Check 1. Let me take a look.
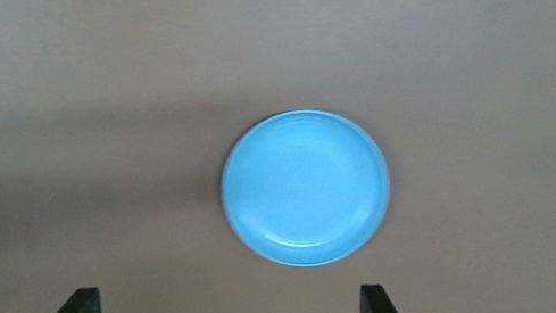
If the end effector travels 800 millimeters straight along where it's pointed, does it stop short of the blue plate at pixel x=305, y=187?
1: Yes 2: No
2: No
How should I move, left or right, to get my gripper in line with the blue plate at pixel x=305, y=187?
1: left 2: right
2: right
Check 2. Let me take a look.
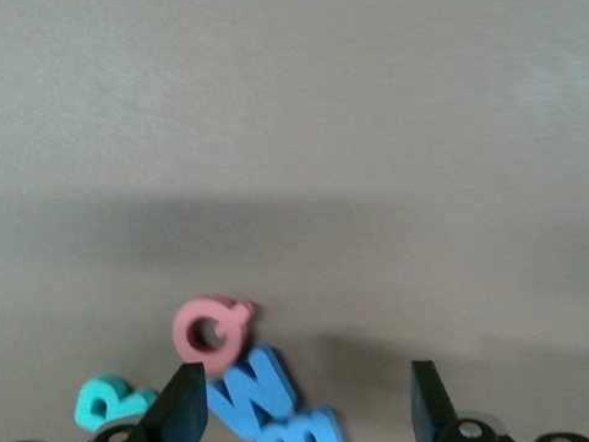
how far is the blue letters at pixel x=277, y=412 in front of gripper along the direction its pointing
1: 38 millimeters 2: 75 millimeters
1: 38 millimeters
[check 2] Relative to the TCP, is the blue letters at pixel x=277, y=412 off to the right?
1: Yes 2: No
2: No
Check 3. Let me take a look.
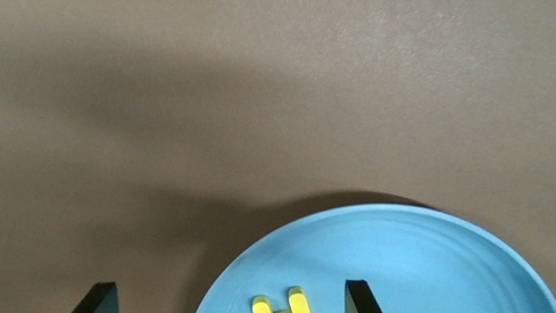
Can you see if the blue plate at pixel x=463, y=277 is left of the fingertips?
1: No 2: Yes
1: No
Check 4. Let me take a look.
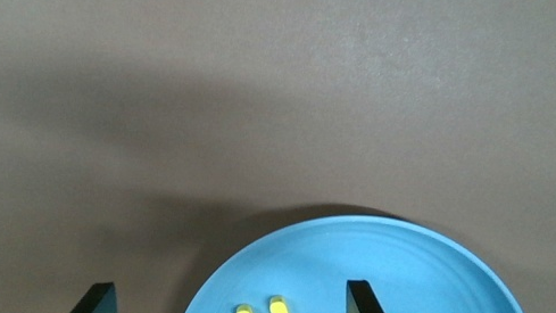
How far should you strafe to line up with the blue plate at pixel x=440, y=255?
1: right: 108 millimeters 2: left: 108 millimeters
1: right: 108 millimeters
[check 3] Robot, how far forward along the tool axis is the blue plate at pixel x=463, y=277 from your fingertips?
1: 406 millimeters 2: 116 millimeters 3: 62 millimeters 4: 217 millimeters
3: 62 millimeters
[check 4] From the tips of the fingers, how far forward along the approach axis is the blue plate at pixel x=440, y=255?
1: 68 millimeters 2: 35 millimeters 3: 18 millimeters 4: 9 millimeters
1: 68 millimeters
